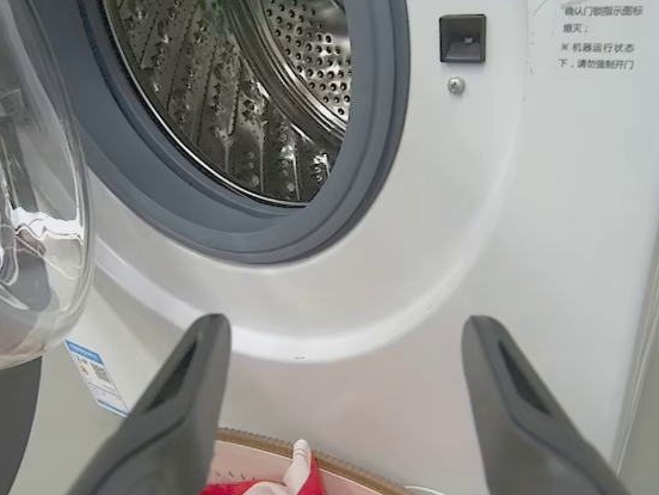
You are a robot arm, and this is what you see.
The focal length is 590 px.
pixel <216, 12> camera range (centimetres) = 66
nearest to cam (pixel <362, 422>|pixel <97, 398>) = pixel <362, 422>
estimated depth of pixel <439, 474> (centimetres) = 44
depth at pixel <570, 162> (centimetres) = 27
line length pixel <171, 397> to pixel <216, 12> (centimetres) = 66
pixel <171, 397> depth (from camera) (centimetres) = 8
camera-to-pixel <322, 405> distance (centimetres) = 47
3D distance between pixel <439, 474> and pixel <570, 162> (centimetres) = 27
